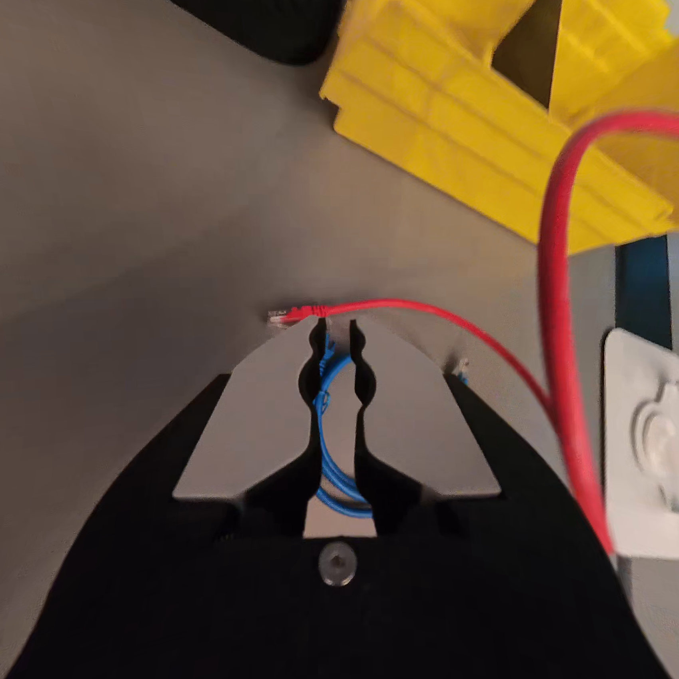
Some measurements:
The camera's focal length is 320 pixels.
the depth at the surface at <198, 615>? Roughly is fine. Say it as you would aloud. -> Five centimetres
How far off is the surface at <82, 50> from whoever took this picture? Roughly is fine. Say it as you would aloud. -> Nineteen centimetres
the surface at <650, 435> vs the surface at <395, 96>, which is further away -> The surface at <650, 435>
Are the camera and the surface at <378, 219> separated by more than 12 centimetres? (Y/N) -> Y
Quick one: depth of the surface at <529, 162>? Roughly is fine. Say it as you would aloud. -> Twenty-three centimetres
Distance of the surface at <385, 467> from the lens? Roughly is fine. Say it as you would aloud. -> Seven centimetres
